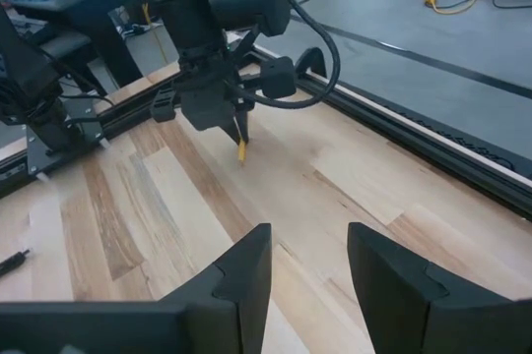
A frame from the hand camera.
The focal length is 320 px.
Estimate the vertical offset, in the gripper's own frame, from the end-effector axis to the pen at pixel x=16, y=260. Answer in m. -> down 0.177 meters
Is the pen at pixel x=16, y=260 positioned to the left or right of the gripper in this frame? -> left
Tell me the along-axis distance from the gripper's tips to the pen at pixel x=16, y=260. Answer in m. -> ~0.237 meters
